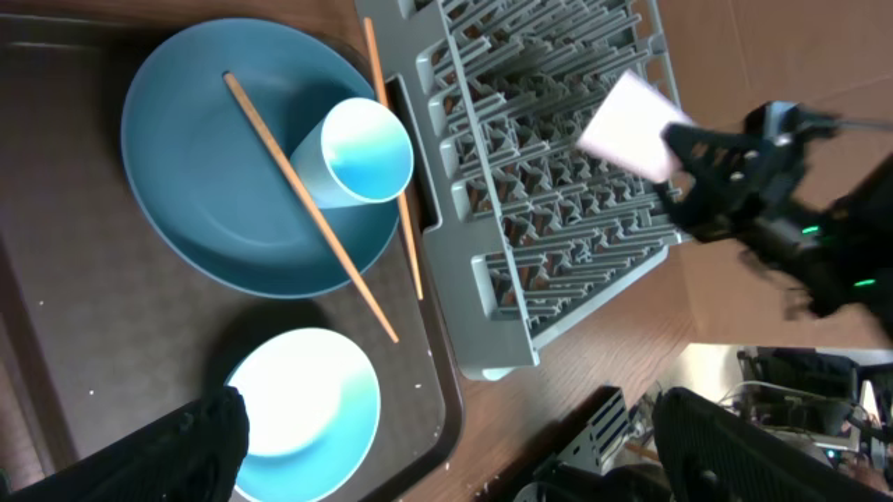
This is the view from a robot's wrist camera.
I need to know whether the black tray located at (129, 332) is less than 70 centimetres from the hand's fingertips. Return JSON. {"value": true}
